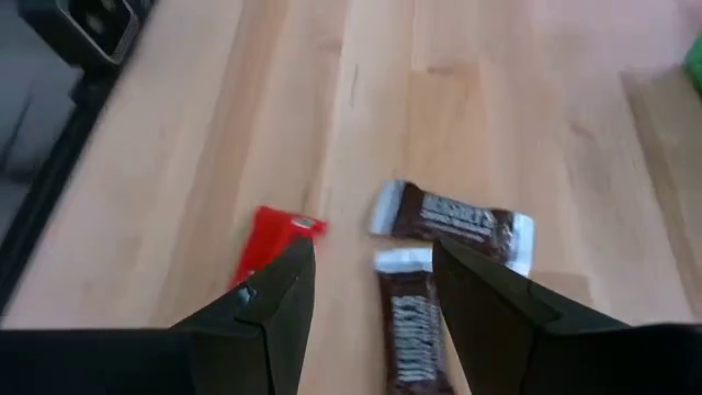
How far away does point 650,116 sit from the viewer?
0.674ft

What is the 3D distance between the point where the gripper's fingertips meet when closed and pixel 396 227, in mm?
68

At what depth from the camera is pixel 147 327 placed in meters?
0.17

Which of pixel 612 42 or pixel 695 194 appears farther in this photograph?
pixel 612 42

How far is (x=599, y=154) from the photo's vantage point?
0.645ft

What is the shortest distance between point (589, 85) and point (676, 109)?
0.05m

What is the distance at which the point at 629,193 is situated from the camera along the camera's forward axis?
0.19m

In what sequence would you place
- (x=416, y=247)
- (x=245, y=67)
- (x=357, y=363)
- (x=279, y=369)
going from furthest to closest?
(x=245, y=67)
(x=416, y=247)
(x=357, y=363)
(x=279, y=369)

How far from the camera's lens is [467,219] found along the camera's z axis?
0.17m

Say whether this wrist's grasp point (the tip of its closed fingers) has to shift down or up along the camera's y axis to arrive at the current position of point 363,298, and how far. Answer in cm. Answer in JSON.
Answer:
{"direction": "down", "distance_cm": 3.0}

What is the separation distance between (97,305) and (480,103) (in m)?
0.23

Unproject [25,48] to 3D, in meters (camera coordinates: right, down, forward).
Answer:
(-0.219, -0.099, 0.240)

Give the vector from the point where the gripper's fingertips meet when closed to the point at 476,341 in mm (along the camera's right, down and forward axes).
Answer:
(18, 14, -29)

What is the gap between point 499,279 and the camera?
77 millimetres

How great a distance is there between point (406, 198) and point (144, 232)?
13.7 cm

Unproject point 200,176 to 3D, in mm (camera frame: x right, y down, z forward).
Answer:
(-82, -11, 198)

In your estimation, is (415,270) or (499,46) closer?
(415,270)

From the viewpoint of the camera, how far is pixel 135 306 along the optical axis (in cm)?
16.9

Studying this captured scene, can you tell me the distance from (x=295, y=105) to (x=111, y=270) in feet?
0.43

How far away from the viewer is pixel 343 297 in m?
0.17

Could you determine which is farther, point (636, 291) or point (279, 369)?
point (636, 291)

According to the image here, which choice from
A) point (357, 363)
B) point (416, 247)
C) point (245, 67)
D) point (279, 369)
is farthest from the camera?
point (245, 67)

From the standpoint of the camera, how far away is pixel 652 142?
0.651 feet

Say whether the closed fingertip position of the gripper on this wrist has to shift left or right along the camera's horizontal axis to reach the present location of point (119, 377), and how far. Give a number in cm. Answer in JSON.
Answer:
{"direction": "left", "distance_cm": 3.4}

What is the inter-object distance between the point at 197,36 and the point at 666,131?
0.972 feet

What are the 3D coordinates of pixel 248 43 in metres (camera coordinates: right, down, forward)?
(-0.068, -0.102, 0.239)

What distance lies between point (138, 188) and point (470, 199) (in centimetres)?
18.0
